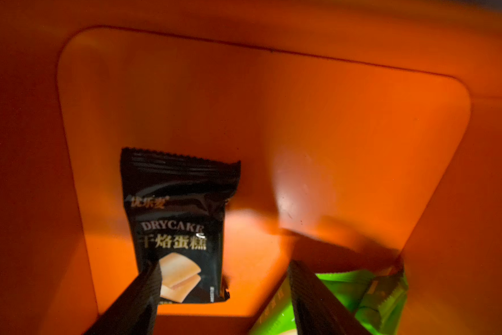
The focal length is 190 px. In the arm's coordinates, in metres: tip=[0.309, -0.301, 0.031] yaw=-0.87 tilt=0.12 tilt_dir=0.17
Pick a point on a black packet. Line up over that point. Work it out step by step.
Black packet: at (178, 189)
Where the gripper would land: (225, 263)
Offset right in the image ≈ -0.021 m
Offset up in the image ≈ 0.039 m
Image right, in the arm's axes = (cos(yaw), sin(yaw)) = (cos(-0.87), sin(-0.87)) = (0.645, -0.764)
Image up, in the arm's axes = (-sin(yaw), cos(yaw)) = (0.764, 0.645)
Move = offset right * image right + offset up * image up = -0.021 * (0.645, -0.764) + 0.039 * (0.764, 0.645) = (0.016, 0.041) m
Goal = tip + move = (0.309, -0.301) + (0.016, 0.041) = (0.325, -0.260) m
Length of the move = sqrt(0.016^2 + 0.041^2) = 0.044 m
Lined up to begin with (within 0.02 m)? 0.044 >= 0.02, so no
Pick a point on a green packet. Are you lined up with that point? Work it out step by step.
Green packet: at (373, 297)
Where the gripper would land: (225, 263)
Offset right in the image ≈ 0.081 m
Offset up in the image ≈ -0.022 m
Image right, in the arm's axes = (cos(yaw), sin(yaw)) = (cos(-0.87), sin(-0.87)) = (0.645, -0.764)
Image up, in the arm's axes = (-sin(yaw), cos(yaw)) = (0.764, 0.645)
Move = offset right * image right + offset up * image up = 0.081 * (0.645, -0.764) + (-0.022) * (0.764, 0.645) = (0.035, -0.076) m
Goal = tip + move = (0.309, -0.301) + (0.035, -0.076) = (0.344, -0.377) m
Length of the move = sqrt(0.035^2 + (-0.076)^2) = 0.084 m
Lined up (within 0.02 m)? 0.084 >= 0.02, so no
